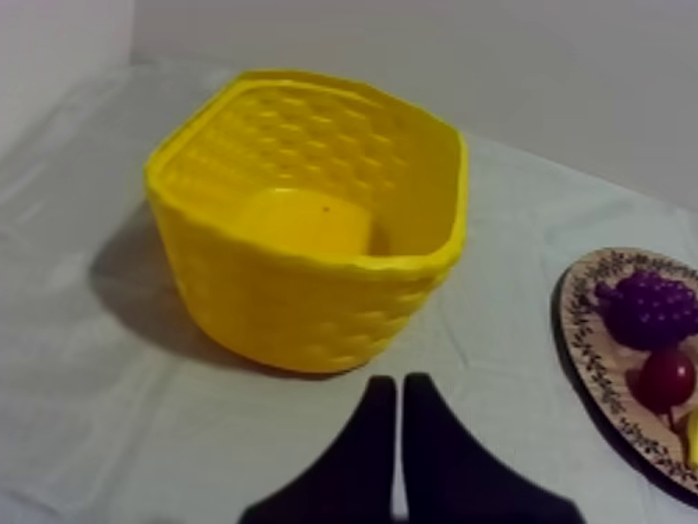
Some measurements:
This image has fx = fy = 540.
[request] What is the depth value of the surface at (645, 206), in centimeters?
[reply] 64.7 centimeters
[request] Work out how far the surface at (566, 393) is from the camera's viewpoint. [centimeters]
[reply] 37.1 centimeters
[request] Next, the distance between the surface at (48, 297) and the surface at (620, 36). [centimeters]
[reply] 68.3 centimeters
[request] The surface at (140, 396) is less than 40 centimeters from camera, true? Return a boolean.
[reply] true
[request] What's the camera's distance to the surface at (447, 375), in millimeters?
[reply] 370 millimeters
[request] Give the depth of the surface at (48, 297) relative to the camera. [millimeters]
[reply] 351 millimeters
